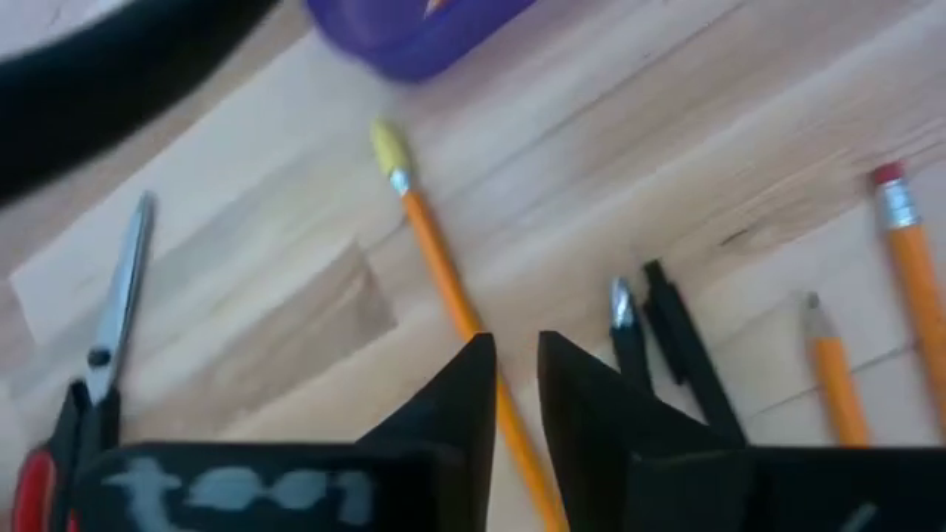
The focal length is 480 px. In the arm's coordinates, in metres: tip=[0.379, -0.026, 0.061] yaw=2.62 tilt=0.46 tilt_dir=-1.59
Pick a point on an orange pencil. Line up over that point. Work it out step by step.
Orange pencil: at (902, 219)
Going straight down, the gripper lands at: (548, 332)
Gap right in the image: about 0.111 m
Gap up in the image: about 0.038 m
Image right, in the arm's axes = (cos(yaw), sin(yaw)) = (cos(2.62), sin(2.62)) = (-0.867, 0.498)
Image up, in the arm's axes = (-sin(yaw), cos(yaw)) = (-0.498, -0.867)
Move = gap right * image right + gap up * image up = 0.111 * (-0.867, 0.498) + 0.038 * (-0.498, -0.867) = (-0.115, 0.022) m
Goal = tip + move = (0.379, -0.026) + (-0.115, 0.022) = (0.264, -0.004) m
Distance to move = sqrt((-0.115)^2 + 0.022^2) = 0.117 m
Already lined up (within 0.02 m)? 0.117 >= 0.02, so no
